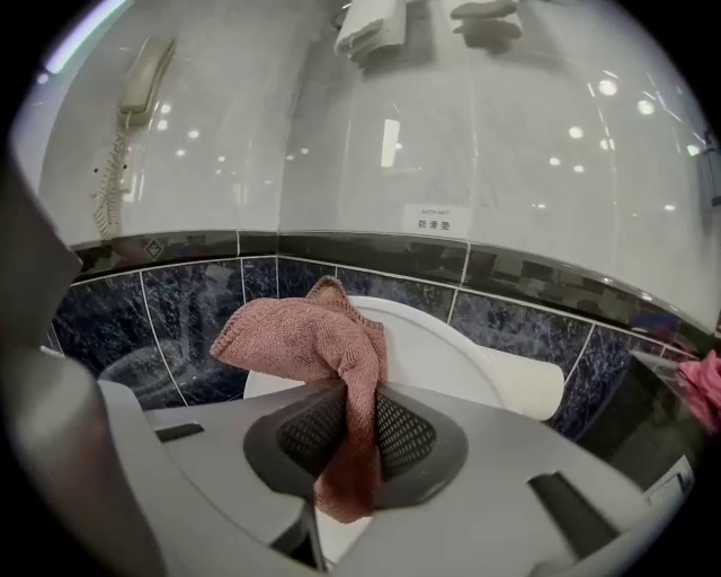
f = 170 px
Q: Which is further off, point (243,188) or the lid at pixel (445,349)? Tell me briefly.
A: Point (243,188), by depth.
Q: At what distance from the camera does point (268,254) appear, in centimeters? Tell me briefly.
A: Approximately 42.7 centimetres.
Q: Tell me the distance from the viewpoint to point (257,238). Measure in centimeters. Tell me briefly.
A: 37.9 centimetres, roughly.
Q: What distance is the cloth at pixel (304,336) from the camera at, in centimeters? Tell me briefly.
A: Depth: 9.8 centimetres.
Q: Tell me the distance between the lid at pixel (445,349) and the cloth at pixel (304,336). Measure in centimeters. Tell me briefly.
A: I get 8.0 centimetres.
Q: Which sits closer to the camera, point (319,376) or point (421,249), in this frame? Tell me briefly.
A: The nearer one is point (319,376).
